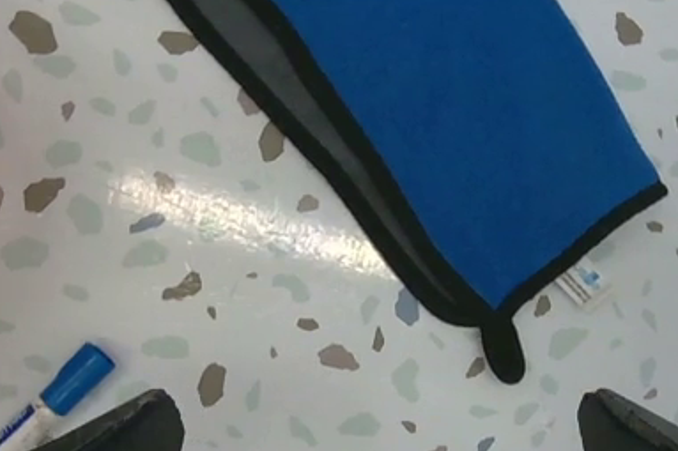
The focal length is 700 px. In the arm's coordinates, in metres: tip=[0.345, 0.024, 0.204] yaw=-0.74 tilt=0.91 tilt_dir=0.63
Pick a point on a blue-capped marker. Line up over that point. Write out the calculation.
Blue-capped marker: pixel (89, 365)
Going straight down, the gripper lands at: (282, 352)
Offset right in the picture ≈ -0.086 m
Offset up in the picture ≈ -0.004 m
Picture right, in the arm's axes = (cos(yaw), sin(yaw)) = (cos(-0.74), sin(-0.74)) = (0.738, -0.674)
Picture up, in the arm's axes = (-sin(yaw), cos(yaw)) = (0.674, 0.738)
Move = offset right × picture right + offset up × picture up = -0.086 × (0.738, -0.674) + (-0.004) × (0.674, 0.738) = (-0.066, 0.055) m
Target = tip + move = (0.345, 0.024) + (-0.066, 0.055) = (0.279, 0.079) m
Length of the move = √((-0.066)² + 0.055²) = 0.086 m
Lined up to begin with (within 0.02 m)? 0.086 ≥ 0.02, so no
